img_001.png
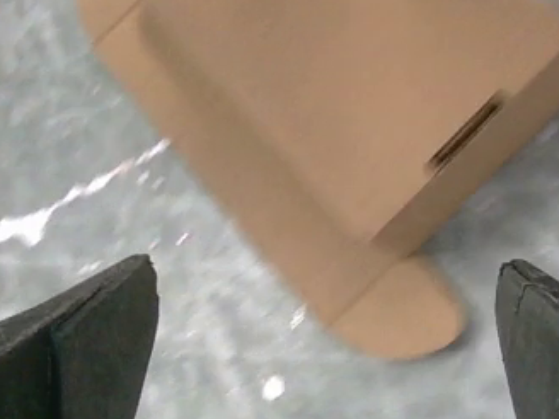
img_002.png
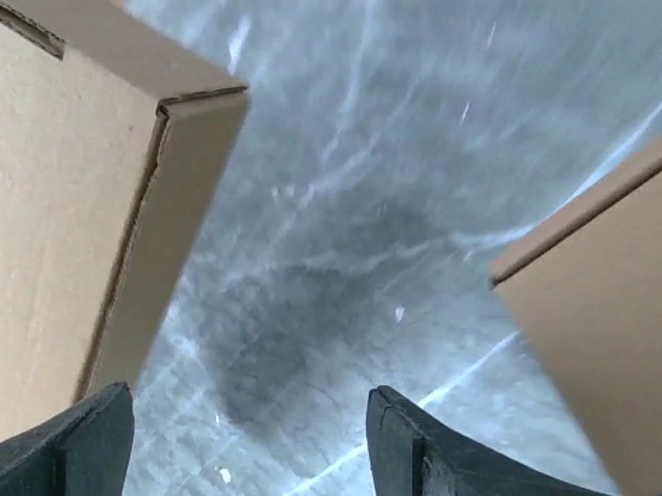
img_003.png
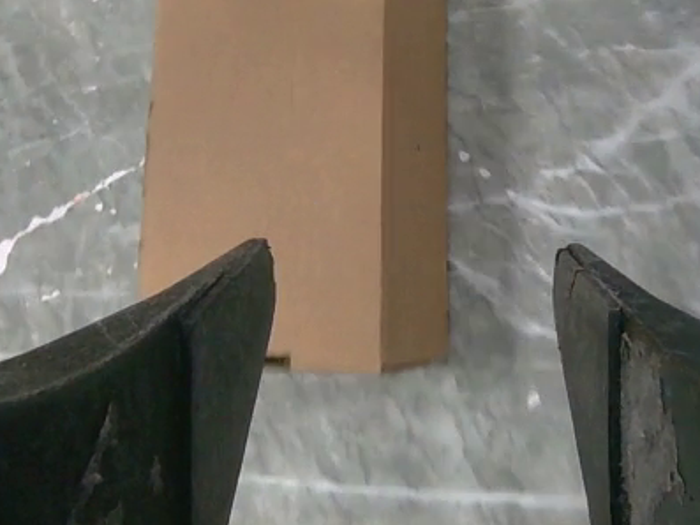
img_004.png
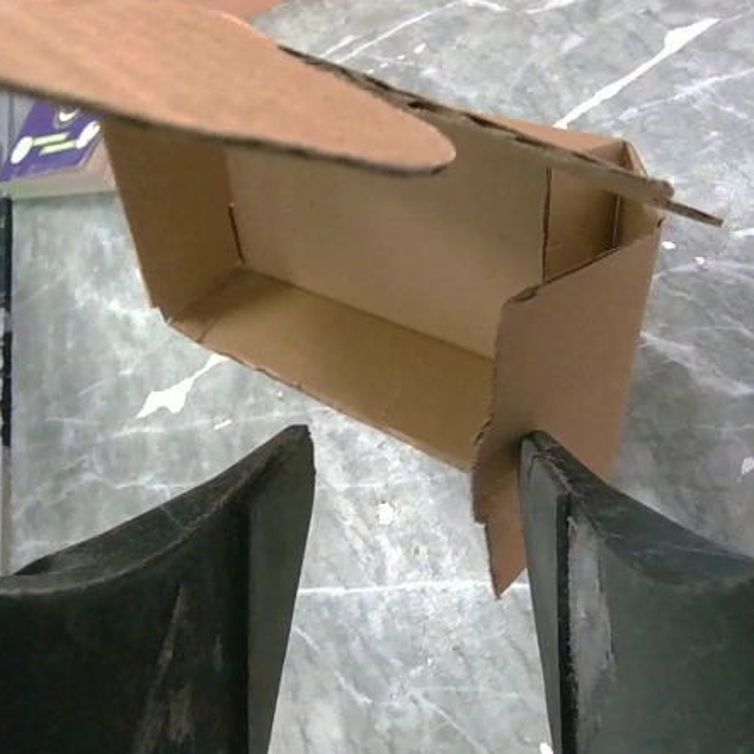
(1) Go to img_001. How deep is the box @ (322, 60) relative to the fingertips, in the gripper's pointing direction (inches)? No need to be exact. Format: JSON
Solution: {"result_in": 4}
